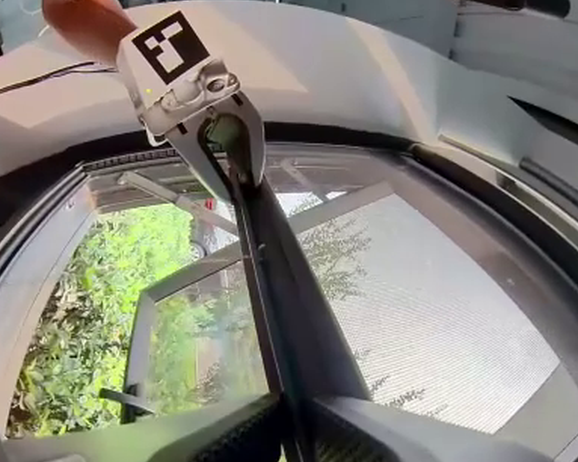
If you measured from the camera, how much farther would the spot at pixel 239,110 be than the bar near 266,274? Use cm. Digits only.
9.3
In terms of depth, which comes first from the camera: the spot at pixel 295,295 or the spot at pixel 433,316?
spot at pixel 295,295
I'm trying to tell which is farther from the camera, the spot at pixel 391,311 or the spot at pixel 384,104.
spot at pixel 384,104
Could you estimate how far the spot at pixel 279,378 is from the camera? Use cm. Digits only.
10.3
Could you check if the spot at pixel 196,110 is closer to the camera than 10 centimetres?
No
